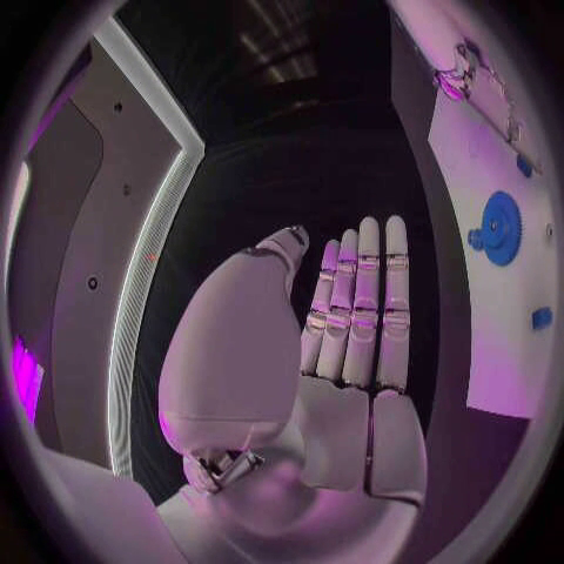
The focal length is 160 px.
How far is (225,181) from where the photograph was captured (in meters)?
0.964

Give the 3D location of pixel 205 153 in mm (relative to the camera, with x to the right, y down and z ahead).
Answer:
(-882, -1151, 1436)

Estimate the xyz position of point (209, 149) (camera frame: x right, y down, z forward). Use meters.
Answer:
(-0.818, -1.166, 1.419)

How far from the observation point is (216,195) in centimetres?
94.0

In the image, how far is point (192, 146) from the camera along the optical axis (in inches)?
50.98

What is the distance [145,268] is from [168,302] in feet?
1.411

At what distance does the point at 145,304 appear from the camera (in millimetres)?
878

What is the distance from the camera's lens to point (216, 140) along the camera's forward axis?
1.329 m

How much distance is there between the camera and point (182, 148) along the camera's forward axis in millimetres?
1229

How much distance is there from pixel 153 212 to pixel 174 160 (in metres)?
0.524

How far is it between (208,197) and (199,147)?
904 millimetres

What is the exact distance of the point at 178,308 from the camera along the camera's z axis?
73.8 centimetres

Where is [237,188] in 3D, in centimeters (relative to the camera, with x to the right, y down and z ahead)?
(-27.4, -44.5, 86.7)

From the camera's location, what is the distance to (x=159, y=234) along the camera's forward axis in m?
1.019

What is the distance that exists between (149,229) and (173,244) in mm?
302

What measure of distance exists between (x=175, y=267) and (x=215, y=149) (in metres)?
1.112

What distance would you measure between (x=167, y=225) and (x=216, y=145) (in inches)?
35.16

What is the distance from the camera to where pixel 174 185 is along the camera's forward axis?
3.771 feet
